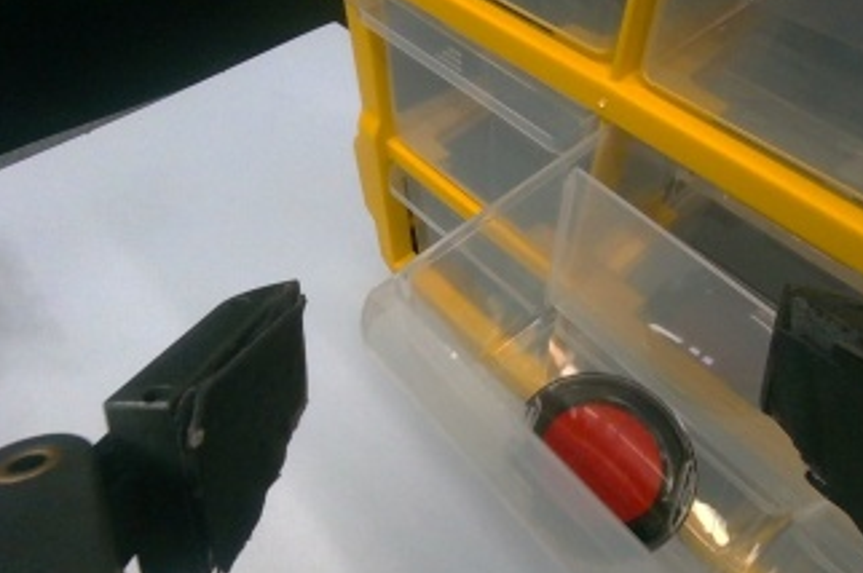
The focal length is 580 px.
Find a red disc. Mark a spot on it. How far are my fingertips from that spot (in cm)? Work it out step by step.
Where the fingertips would meet: pixel (522, 317), depth ≈ 11.2 cm
Red disc: pixel (596, 437), depth ≈ 19.5 cm
Forward = object depth − fingertip depth = 19.5 − 11.2 = 8.3 cm
Right of the fingertips ≈ 3.1 cm
Down from the fingertips ≈ 4.5 cm
Total distance = √(forward² + right² + down²) = √(8.3² + 3.1² + 4.5²) = 9.9 cm
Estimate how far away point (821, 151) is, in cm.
14.3
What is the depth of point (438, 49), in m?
0.21
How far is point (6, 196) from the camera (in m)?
0.43
